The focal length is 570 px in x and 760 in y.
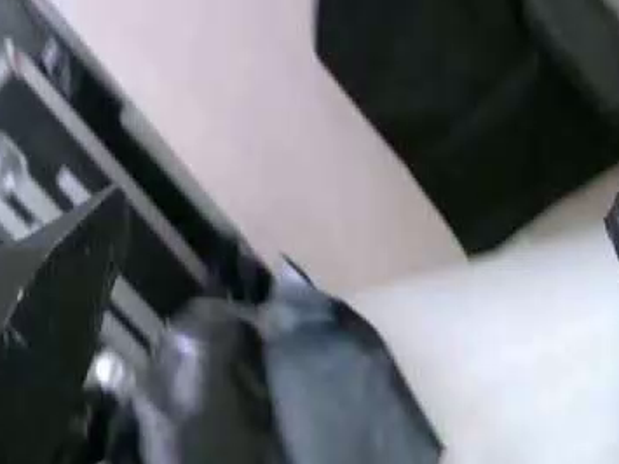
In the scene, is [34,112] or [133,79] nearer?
[133,79]

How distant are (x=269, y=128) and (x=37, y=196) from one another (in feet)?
2.371

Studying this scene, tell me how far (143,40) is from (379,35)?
41.4cm

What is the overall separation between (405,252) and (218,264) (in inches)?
29.27

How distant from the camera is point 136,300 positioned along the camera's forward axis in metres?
1.350

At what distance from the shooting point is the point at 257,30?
0.636 meters

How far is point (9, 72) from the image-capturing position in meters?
1.186

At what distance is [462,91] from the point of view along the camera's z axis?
0.494m

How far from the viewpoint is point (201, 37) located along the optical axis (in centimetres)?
69.7

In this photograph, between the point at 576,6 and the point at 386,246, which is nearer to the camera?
the point at 576,6

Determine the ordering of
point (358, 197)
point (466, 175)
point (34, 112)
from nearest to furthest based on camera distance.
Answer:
point (466, 175)
point (358, 197)
point (34, 112)

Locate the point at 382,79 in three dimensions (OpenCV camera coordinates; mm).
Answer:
(64, -102, 499)

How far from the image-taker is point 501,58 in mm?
470

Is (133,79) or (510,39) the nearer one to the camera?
(510,39)

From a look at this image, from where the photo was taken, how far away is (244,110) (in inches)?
29.32

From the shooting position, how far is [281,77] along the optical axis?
2.187 ft

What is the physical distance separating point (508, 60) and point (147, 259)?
3.468ft

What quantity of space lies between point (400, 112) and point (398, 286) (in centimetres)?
32.2

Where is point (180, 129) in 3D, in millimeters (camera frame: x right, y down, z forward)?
(-199, -118, 860)

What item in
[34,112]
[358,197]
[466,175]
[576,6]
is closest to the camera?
[576,6]

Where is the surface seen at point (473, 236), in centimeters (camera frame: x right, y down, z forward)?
(16.1, 0.3, 56.1)

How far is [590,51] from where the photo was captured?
36.0 centimetres

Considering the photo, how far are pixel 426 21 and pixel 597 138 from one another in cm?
16.5
